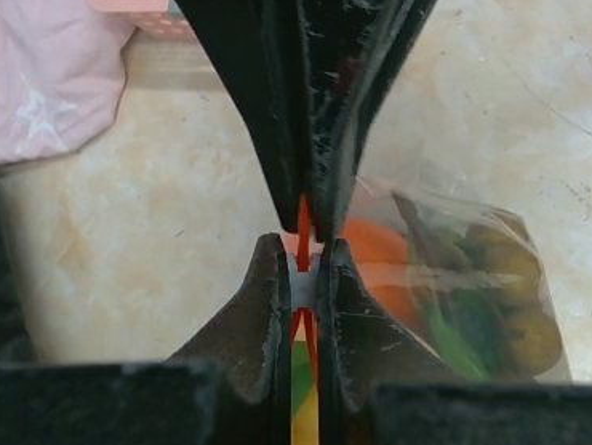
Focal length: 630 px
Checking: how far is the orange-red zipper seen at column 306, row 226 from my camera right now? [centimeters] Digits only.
14.4
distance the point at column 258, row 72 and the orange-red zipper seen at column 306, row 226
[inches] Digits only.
1.7
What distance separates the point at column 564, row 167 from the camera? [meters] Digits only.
0.382
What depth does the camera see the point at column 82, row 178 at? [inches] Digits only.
18.9
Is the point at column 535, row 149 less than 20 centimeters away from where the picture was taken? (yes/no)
no
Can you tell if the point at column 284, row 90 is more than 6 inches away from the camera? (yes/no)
no
